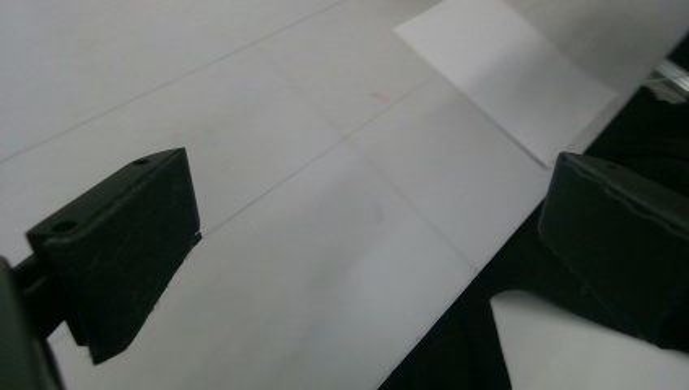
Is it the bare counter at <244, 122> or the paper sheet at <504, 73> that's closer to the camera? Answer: the bare counter
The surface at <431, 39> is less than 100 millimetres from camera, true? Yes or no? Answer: no
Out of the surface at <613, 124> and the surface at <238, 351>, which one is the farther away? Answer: the surface at <613, 124>
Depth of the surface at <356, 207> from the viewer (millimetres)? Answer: 196 millimetres
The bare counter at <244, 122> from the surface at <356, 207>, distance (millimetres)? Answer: 82 millimetres
